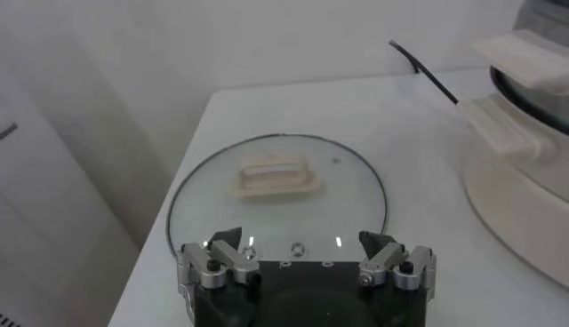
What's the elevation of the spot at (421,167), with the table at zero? around 0.000 meters
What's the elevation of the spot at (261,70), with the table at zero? around 0.035 meters
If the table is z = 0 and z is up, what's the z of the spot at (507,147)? around 0.127 meters
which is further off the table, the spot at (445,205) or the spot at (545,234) the spot at (545,234)
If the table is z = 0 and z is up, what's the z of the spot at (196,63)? around 0.064 meters
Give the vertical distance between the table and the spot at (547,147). around 0.129 meters
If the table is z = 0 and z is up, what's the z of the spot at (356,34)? around 0.087 meters
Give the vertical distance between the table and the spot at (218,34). around 0.115 meters
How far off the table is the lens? around 0.279 meters
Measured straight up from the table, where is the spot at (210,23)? around 0.136 meters
